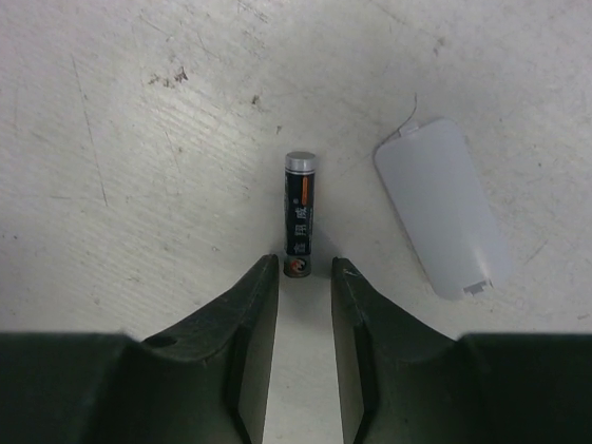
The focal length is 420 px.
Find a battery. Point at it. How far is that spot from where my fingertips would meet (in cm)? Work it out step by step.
Where the fingertips would meet: pixel (303, 265), depth ≈ 14.9 cm
Battery: pixel (300, 161), depth ≈ 12.9 cm
Forward = object depth - fingertip depth = 12.9 - 14.9 = -2.0 cm
Right of the fingertips ≈ 0.0 cm
Down from the fingertips ≈ -3.4 cm
Distance = sqrt(forward^2 + right^2 + down^2) = sqrt((-2.0)^2 + 0.0^2 + (-3.4)^2) = 3.9 cm
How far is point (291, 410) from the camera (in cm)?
18.0
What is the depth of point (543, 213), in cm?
13.9
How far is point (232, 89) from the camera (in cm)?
12.7
